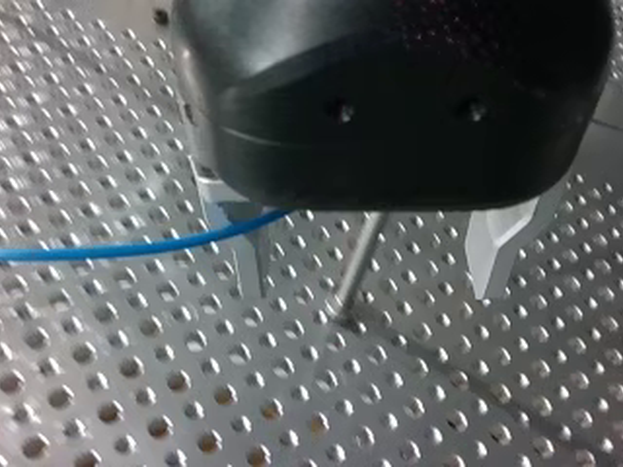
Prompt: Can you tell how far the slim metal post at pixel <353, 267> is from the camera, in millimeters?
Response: about 258 mm

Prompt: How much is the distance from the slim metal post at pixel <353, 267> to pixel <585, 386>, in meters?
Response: about 0.13 m

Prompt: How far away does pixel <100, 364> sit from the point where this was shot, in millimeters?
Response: about 245 mm

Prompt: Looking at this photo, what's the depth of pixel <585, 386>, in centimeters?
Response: about 28 cm

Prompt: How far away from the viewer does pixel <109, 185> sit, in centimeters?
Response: about 31 cm

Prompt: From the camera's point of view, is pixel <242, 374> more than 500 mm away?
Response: no

